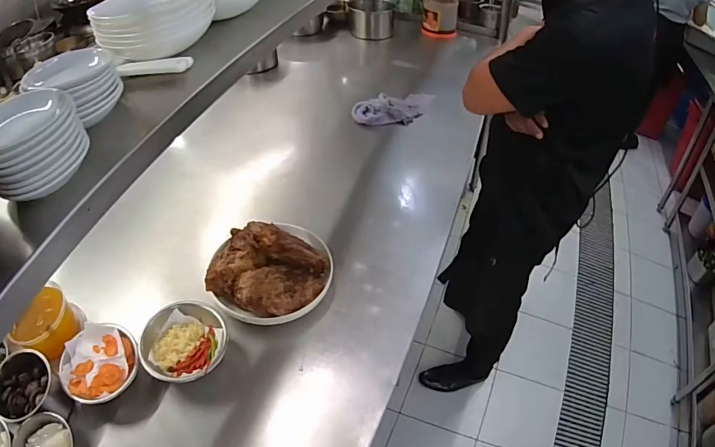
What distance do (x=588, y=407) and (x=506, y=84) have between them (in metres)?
1.443

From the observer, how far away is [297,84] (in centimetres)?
156.4

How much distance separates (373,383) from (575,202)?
0.609m

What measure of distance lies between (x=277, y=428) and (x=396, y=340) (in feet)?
0.840

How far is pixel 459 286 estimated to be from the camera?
4.173 feet

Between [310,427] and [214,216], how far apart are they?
105.1 cm

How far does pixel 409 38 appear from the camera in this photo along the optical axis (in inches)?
76.32

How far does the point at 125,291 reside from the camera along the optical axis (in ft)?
5.240

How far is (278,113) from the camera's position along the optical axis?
1.584 m

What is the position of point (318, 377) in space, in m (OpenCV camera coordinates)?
(-0.062, 0.254, 0.730)

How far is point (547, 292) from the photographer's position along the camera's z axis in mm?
2016

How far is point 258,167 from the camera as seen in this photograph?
5.063ft

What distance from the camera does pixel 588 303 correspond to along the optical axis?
6.497ft

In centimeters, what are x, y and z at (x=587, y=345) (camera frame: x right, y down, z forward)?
(104.5, 49.9, 180.7)

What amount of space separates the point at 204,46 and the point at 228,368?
530 millimetres

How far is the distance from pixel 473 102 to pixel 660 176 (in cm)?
264.5

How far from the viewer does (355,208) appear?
41.69 inches

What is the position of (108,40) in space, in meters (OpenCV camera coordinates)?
(-0.323, -0.262, 0.521)
